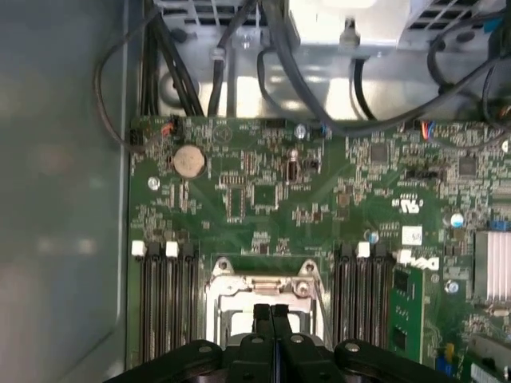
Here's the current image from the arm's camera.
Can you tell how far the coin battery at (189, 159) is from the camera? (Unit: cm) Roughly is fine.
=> 20cm
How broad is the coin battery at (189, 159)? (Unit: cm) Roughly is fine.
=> 2cm
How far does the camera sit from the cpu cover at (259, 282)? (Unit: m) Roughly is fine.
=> 0.20m
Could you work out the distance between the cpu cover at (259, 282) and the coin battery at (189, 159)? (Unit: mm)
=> 88mm
